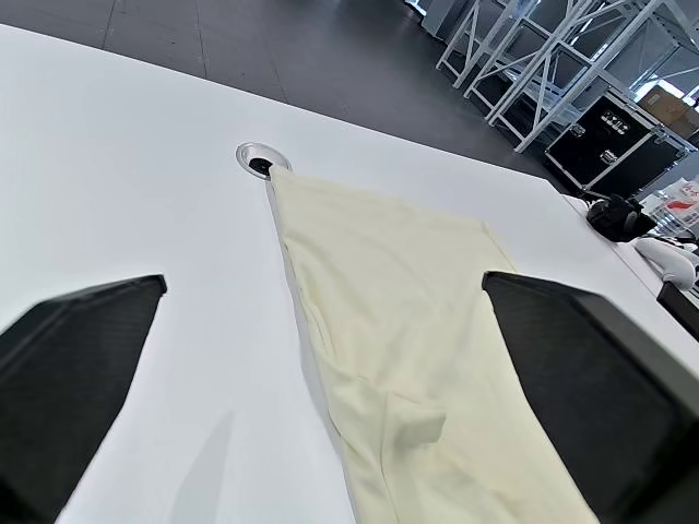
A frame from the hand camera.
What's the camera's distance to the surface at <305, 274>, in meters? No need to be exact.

0.28

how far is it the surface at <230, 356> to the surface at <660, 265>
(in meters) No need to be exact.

0.92

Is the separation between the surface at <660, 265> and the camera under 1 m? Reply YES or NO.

YES.

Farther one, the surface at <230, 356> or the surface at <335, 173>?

surface at <335, 173>

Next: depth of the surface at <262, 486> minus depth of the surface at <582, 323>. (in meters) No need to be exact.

0.12

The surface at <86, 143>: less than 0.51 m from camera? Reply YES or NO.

YES.

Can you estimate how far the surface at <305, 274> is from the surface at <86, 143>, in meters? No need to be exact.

0.21

